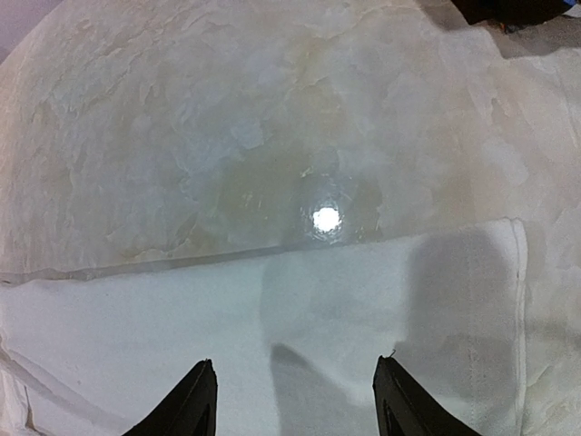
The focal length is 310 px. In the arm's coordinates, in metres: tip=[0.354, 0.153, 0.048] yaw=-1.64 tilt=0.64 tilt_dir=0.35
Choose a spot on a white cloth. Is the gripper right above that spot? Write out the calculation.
White cloth: at (295, 327)
Spot straight below the gripper: (320, 346)
Gap right in the picture: about -0.012 m
Gap up in the picture: about 0.008 m
Picture right, in the arm's axes = (cos(yaw), sin(yaw)) = (cos(-1.64), sin(-1.64)) = (-0.069, -0.998)
Picture up, in the arm's axes = (-sin(yaw), cos(yaw)) = (0.998, -0.069)
Move = gap right * picture right + gap up * picture up = -0.012 * (-0.069, -0.998) + 0.008 * (0.998, -0.069) = (0.009, 0.011) m
Target = tip + move = (0.354, 0.153) + (0.009, 0.011) = (0.363, 0.164) m
Length of the move = sqrt(0.009^2 + 0.011^2) = 0.014 m
Lined up (within 0.02 m)? 0.014 < 0.02, so yes
